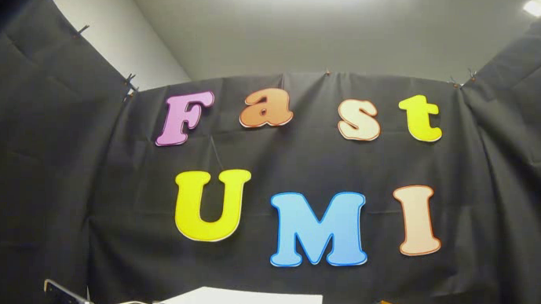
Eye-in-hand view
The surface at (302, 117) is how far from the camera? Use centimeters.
Close to 107.9 centimeters.
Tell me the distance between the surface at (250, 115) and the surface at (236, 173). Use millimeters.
About 321 millimeters.
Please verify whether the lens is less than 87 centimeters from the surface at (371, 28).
No.
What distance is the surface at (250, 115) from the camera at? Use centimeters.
112.5 centimeters, roughly.
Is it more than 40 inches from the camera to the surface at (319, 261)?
No.
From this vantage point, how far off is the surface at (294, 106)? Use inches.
43.8 inches, roughly.
